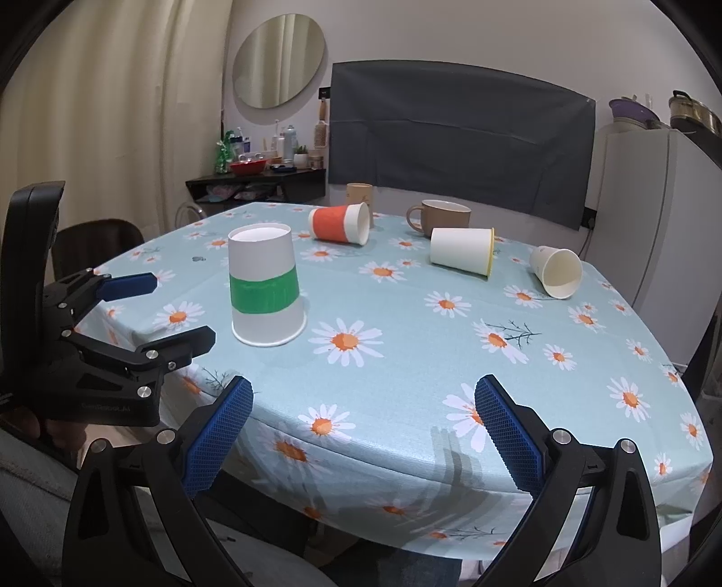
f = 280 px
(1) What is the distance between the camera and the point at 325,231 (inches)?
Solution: 17.4 in
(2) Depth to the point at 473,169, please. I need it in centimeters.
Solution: 96.6 cm
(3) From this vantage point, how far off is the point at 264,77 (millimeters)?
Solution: 1036 mm
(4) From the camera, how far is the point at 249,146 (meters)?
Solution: 1.209 m
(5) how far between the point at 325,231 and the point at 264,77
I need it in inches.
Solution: 50.6 in
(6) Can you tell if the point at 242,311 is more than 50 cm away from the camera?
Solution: no
